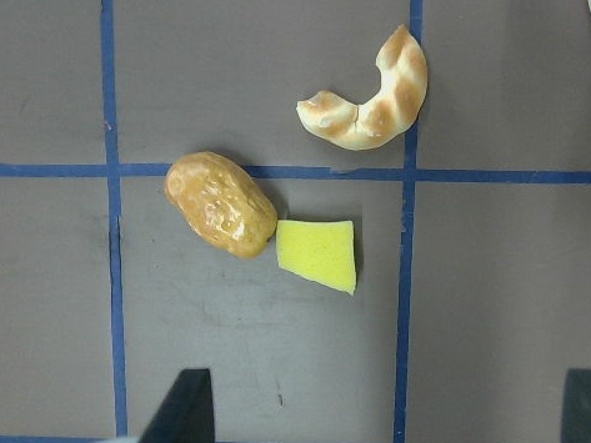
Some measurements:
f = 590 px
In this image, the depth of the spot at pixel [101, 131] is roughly 48 cm.
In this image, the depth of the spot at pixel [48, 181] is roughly 49 cm.
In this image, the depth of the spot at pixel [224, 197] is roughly 44 cm.
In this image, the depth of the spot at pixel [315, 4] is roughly 46 cm.
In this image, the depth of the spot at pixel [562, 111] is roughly 45 cm.
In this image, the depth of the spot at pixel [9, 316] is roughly 50 cm.
